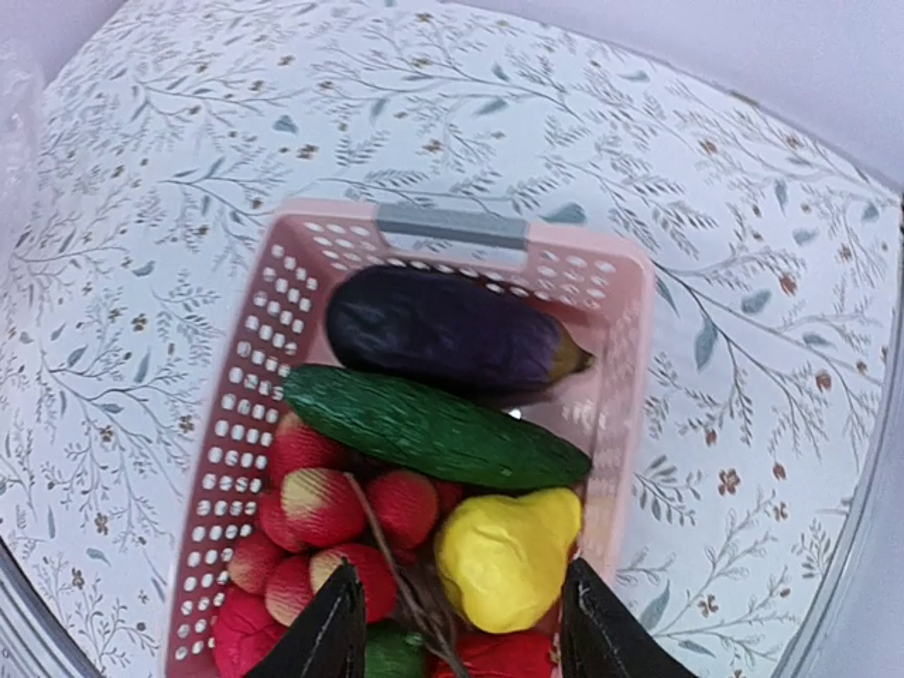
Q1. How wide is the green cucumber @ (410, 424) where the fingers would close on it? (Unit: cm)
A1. 3.9cm

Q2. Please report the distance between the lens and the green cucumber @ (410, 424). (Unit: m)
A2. 0.220m

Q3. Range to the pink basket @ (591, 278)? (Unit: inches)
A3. 9.8in

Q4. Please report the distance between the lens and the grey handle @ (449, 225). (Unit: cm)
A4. 23.7cm

